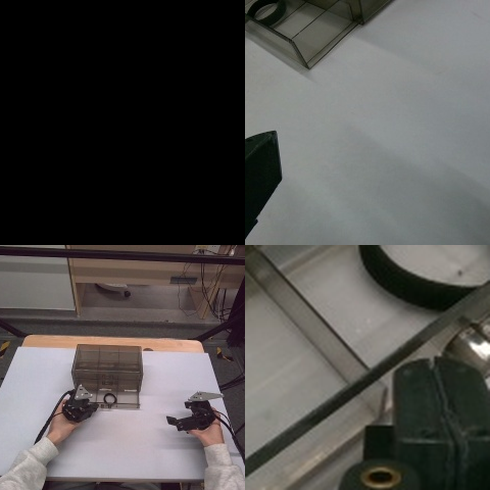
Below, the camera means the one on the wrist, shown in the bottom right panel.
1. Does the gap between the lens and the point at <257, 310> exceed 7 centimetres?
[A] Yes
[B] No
A
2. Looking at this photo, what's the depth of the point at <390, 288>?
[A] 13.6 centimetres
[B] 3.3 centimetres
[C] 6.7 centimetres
A
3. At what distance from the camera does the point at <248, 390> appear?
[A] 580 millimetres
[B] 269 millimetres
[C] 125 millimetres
C
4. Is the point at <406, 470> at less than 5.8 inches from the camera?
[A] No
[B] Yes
B
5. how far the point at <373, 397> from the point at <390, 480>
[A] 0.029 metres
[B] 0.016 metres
A
